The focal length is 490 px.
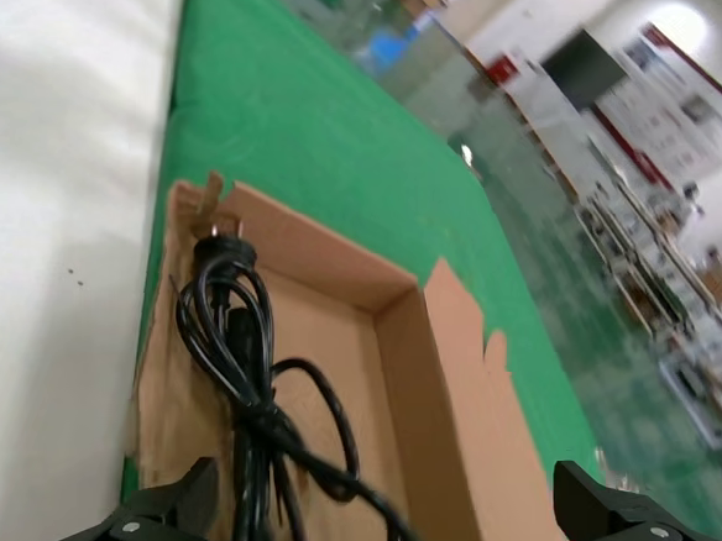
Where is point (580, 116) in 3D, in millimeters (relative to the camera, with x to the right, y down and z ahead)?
(2835, -1989, 6181)

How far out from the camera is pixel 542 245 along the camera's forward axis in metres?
4.296

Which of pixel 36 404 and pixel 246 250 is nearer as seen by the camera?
pixel 36 404

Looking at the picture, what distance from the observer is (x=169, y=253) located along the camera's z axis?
0.854 feet

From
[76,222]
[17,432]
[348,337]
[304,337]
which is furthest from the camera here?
[348,337]

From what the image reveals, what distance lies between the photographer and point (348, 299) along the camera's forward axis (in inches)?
16.08

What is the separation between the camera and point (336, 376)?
1.164 feet

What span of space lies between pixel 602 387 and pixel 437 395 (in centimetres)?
336.1

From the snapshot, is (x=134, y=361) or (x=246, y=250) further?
(x=246, y=250)

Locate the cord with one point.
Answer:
[239, 348]

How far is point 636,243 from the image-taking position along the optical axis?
5.543 metres

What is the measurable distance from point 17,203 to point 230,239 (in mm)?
116

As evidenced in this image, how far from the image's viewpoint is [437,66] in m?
5.559

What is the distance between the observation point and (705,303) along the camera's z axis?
483.1 cm

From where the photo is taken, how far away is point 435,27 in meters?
6.234

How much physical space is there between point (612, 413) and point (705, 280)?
2765 millimetres

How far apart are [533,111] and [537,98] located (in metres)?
0.180

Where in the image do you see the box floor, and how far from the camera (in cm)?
(359, 390), 36.3 cm

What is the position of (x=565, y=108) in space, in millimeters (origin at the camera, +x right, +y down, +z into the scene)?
(2675, -2126, 6264)
